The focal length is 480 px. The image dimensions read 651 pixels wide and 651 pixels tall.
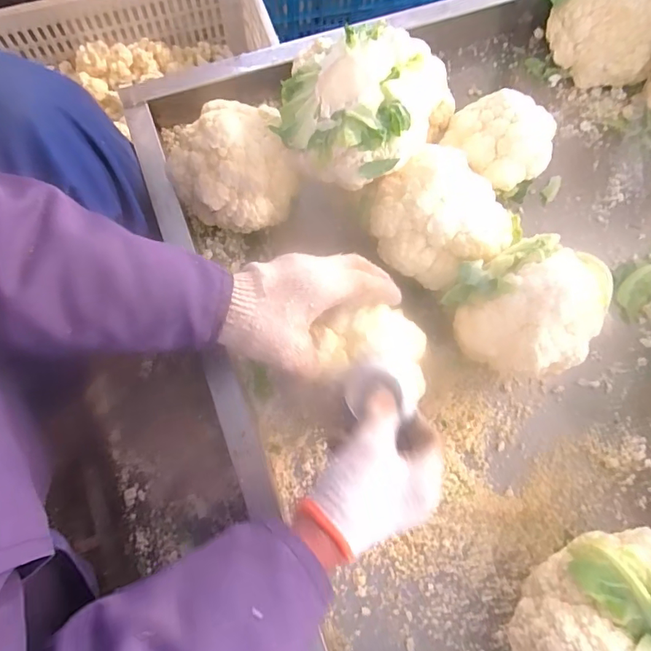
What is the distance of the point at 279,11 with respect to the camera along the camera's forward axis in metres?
0.994

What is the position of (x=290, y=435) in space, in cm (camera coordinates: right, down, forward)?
(-3.9, 11.9, 53.5)

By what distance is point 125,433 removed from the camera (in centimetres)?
82.4

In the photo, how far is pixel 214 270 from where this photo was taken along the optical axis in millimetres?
378

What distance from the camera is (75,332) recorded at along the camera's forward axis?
0.348 metres

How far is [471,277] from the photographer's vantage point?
1.569 ft

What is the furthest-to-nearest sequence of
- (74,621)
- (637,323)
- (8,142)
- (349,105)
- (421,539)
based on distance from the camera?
(637,323) → (421,539) → (349,105) → (8,142) → (74,621)

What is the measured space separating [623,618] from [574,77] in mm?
652

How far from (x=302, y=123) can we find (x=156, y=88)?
0.231 meters

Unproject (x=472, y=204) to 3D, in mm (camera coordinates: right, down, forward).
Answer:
(153, -126, 502)

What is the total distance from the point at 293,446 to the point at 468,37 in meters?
0.612

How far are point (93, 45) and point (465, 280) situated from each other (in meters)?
0.787

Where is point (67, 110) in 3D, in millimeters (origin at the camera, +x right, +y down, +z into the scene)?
(-227, -189, 409)

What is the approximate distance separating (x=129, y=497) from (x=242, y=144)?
2.022 ft

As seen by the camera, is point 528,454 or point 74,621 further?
point 528,454

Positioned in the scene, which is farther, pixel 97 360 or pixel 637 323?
pixel 97 360

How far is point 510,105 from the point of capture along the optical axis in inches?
21.10

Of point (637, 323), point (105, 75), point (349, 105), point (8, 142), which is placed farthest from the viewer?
point (105, 75)

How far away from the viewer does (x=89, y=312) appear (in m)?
0.341

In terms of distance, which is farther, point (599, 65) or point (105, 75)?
point (105, 75)

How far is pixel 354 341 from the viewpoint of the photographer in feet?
1.400

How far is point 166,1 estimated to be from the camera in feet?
2.647

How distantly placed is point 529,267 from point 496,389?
0.567ft
